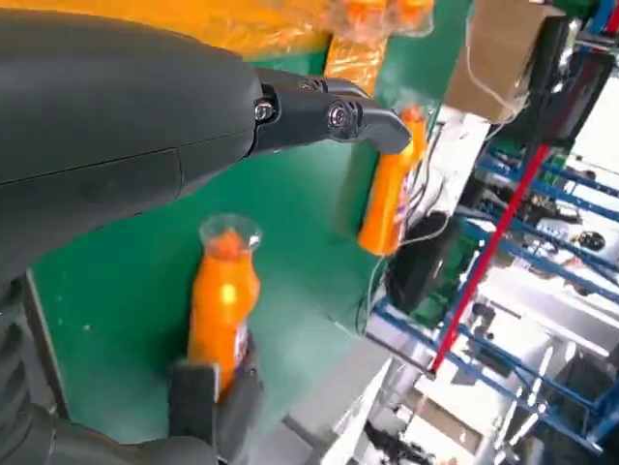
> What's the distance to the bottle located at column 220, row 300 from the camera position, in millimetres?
approx. 429 mm
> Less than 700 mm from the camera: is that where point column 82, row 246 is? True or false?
true
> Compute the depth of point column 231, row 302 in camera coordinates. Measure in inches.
approx. 17.0 in
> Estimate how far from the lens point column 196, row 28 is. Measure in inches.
approx. 12.6 in
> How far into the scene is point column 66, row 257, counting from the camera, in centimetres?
approx. 31.8 cm
